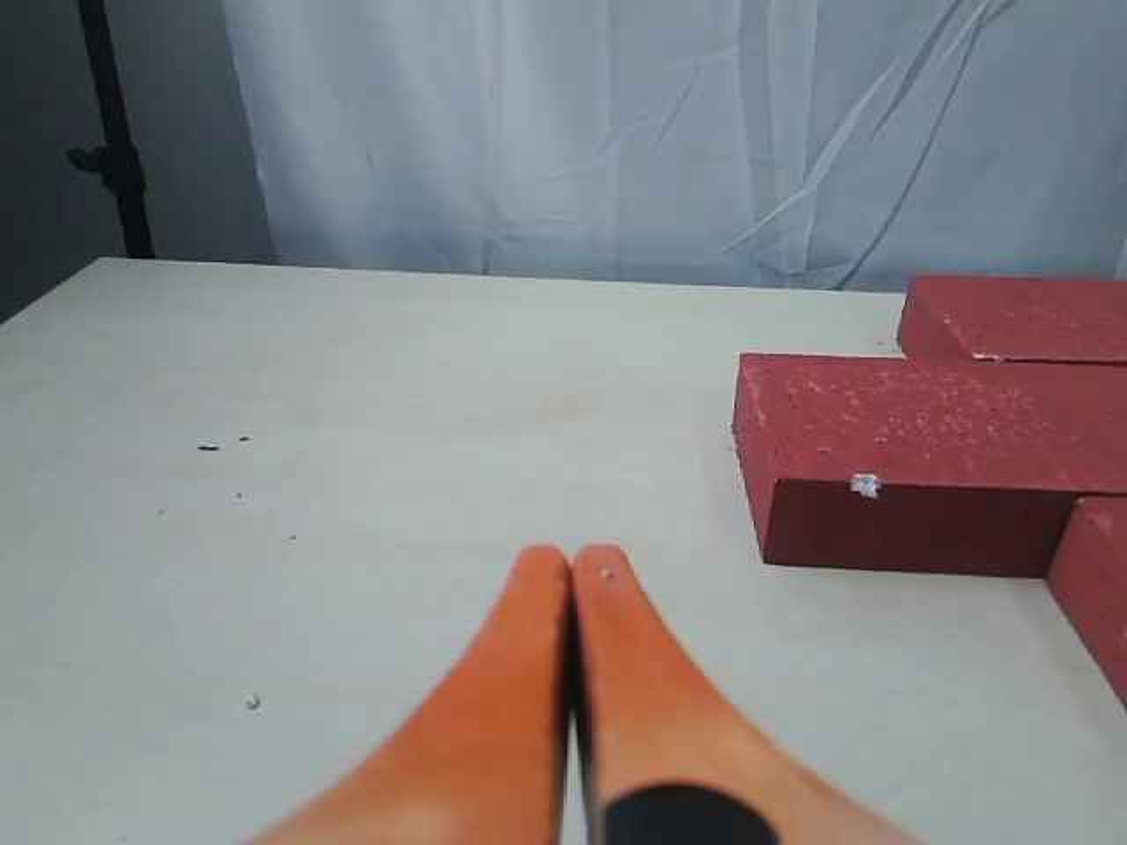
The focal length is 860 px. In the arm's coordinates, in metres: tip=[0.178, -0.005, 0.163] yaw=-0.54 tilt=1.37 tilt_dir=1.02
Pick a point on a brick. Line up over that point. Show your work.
Brick: pixel (983, 453)
Where the gripper would land: below the image
Error right in the image ≈ 0.199 m
Error up in the image ≈ 0.237 m
Image right, in the arm's axes = (cos(yaw), sin(yaw)) = (cos(-0.54), sin(-0.54)) = (0.858, -0.514)
Image up, in the arm's axes = (-sin(yaw), cos(yaw)) = (0.514, 0.858)
Move = error right × image right + error up × image up = 0.199 × (0.858, -0.514) + 0.237 × (0.514, 0.858) = (0.293, 0.101) m
Goal = tip + move = (0.178, -0.005) + (0.293, 0.101) = (0.471, 0.096) m
Distance to move = √(0.293² + 0.101²) = 0.310 m
Lined up to begin with (within 0.02 m)? 0.310 ≥ 0.02, so no
